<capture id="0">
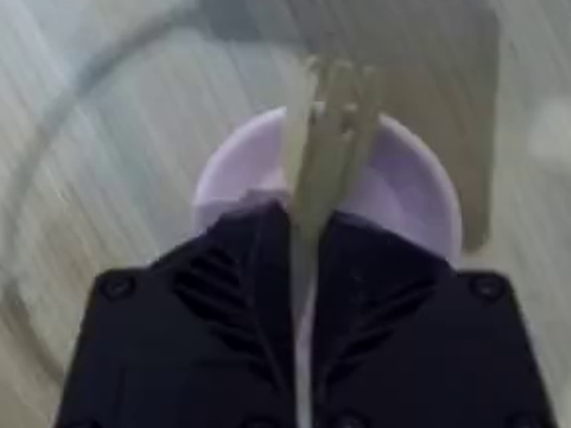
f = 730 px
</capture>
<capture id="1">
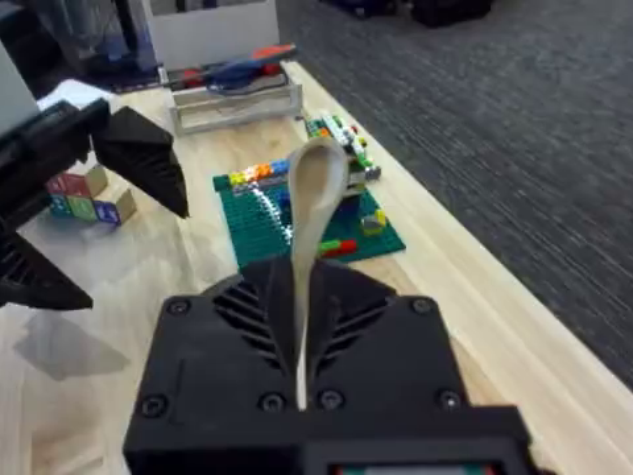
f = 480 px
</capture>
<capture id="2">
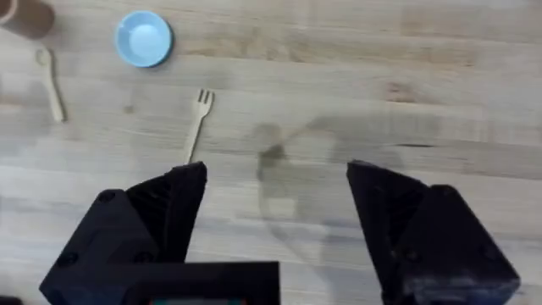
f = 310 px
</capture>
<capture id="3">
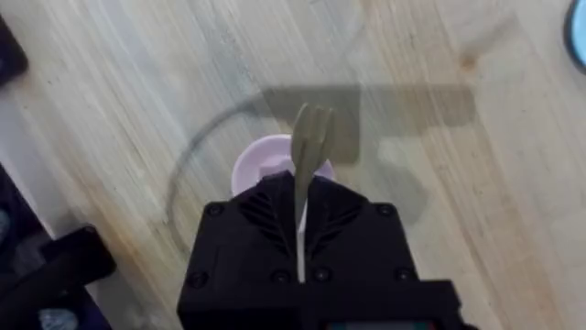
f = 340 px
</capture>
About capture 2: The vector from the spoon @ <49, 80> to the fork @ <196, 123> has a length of 226 millimeters.
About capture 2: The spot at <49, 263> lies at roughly 459 millimeters from the camera.
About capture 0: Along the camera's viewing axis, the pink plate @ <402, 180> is 211 millimeters out.
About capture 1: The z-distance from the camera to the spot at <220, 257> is 464 millimeters.
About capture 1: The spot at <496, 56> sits 2985 millimeters from the camera.
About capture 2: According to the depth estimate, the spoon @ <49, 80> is 449 millimeters from the camera.
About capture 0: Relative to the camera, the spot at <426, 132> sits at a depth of 211 millimeters.
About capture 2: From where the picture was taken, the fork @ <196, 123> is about 440 millimeters away.
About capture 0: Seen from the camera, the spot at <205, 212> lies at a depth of 221 millimeters.
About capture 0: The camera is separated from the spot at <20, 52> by 220 millimeters.
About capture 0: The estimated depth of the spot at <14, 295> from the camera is 247 millimeters.
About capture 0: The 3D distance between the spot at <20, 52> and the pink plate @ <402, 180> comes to 121 millimeters.
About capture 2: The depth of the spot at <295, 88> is 432 millimeters.
